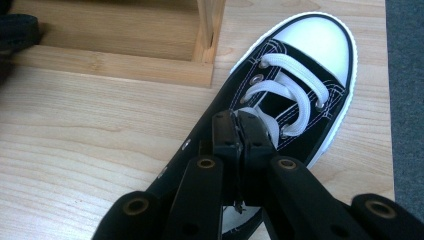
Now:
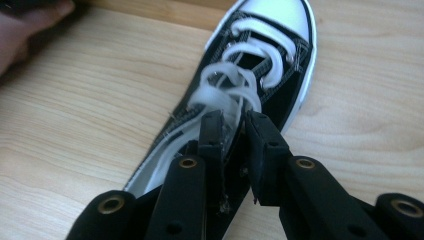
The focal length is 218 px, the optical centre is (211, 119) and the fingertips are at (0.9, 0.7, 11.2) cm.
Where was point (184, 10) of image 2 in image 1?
[116, 62]
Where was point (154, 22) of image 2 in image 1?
[87, 78]
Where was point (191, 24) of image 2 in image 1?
[126, 76]
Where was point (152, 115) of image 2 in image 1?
[90, 190]
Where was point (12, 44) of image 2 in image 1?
out of view
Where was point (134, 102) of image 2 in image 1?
[70, 176]
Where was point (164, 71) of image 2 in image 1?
[100, 135]
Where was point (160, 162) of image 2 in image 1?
out of view
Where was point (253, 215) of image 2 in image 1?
out of view
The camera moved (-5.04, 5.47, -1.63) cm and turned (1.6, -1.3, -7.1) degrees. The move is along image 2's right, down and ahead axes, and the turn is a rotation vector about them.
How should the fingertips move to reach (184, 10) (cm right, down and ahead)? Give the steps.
In image 1: (116, 62)
Lens distortion: small
Corrected for the turn = (116, 62) rotated by (-1.6, 1.3, 7.1) degrees = (130, 58)
Disparity in x = 130 - 184 = -54 px
Pixels from centre = 130 - 211 = -81 px
Depth = (focal length * move right - pixels from centre * move ahead) / disparity = (218 * (-5.04) - (-81) * (-1.63)) / (-54) = (-1098.72 - 132.03) / (-54) = -1230.75 / (-54) = 22.8 cm
Right of the camera = (x - centre x) * depth / focal length = (184 - 211) * 22.8 / 218 = -2.8 cm
Down from the camera = (y - centre y) * depth / focal length = (10 - 119) * 22.8 / 218 = -11.4 cm
From the fingertips = (right, down, depth) - fingertips = (-2.8, -11.4, 22.8) - (0.9, 0.7, 11.2) = (-3.7, -12.1, 11.6) cm
Between the fingers? no
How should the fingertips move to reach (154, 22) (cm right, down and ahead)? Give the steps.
In image 1: (87, 78)
Lens distortion: small
Corrected for the turn = (87, 78) rotated by (-1.6, 1.3, 7.1) degrees = (100, 70)
Disparity in x = 100 - 154 = -54 px
Pixels from centre = 100 - 211 = -111 px
Depth = (focal length * move right - pixels from centre * move ahead) / disparity = (218 * (-5.04) - (-111) * (-1.63)) / (-54) = (-1098.72 - 180.93) / (-54) = -1279.65 / (-54) = 23.7 cm
Right of the camera = (x - centre x) * depth / focal length = (154 - 211) * 23.7 / 218 = -6.2 cm
Down from the camera = (y - centre y) * depth / focal length = (22 - 119) * 23.7 / 218 = -10.5 cm
From the fingertips = (right, down, depth) - fingertips = (-6.2, -10.5, 23.7) - (0.9, 0.7, 11.2) = (-7.1, -11.2, 12.5) cm
Between the fingers? no
